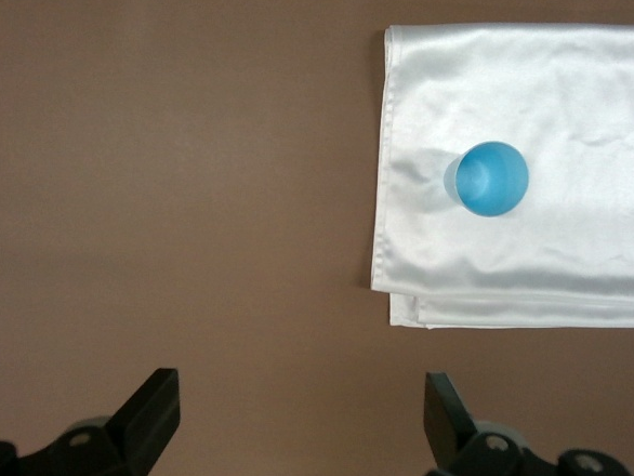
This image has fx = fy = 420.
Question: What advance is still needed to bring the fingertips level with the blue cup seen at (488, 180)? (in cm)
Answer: 34.0 cm

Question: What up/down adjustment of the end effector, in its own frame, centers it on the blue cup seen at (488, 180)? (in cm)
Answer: 9.5 cm up

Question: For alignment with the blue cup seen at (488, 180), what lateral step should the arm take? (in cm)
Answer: 19.8 cm to the right

